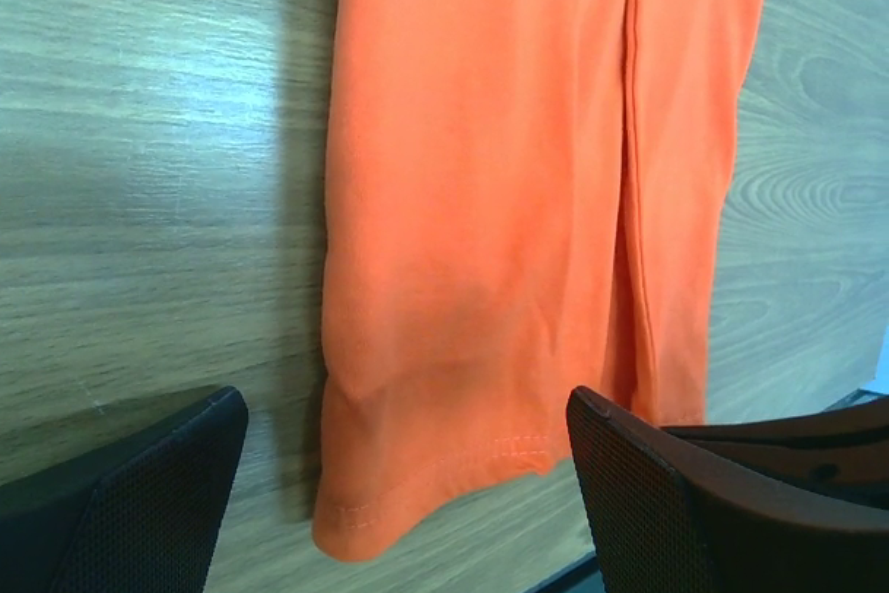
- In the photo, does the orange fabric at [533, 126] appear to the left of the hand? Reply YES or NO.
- NO
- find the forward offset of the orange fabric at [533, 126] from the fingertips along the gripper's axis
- 95 mm
